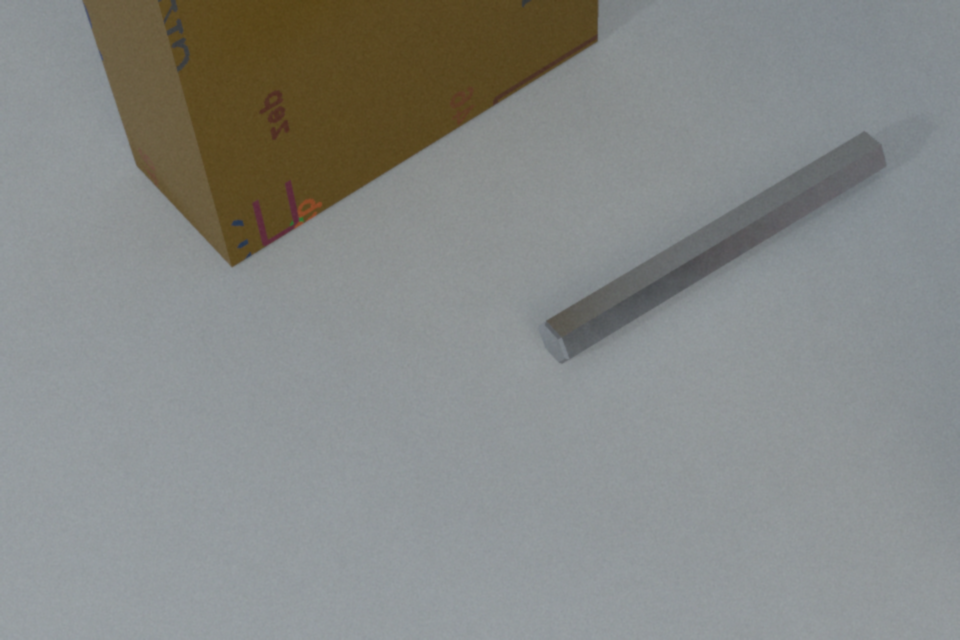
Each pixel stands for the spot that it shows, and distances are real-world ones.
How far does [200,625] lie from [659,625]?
0.251 ft

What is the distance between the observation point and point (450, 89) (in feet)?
1.045

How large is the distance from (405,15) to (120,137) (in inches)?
2.94

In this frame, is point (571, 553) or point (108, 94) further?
point (108, 94)

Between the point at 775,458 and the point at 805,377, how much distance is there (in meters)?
0.019

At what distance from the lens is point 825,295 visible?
299 mm

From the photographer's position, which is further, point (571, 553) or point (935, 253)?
point (935, 253)

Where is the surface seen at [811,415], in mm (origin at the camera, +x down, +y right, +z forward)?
(17, 59, 283)

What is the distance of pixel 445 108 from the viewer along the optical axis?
0.321 metres

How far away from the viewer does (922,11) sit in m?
0.344

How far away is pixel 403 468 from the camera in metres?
0.280

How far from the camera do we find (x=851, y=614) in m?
0.259

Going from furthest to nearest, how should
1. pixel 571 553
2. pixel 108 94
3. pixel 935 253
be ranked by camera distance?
1. pixel 108 94
2. pixel 935 253
3. pixel 571 553

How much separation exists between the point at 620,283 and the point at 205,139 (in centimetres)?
8.0

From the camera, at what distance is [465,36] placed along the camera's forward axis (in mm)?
311

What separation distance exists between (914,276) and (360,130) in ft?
0.362

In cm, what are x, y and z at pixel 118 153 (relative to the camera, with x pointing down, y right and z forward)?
(-3.5, -7.6, 33.0)

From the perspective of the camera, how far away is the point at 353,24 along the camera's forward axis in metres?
0.288

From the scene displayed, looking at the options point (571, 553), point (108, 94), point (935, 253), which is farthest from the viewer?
point (108, 94)

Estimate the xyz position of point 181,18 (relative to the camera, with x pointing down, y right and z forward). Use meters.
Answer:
(-0.050, -0.049, 0.260)

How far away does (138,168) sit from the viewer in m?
0.327

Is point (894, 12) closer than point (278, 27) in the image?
No

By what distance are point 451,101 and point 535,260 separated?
1.56 inches
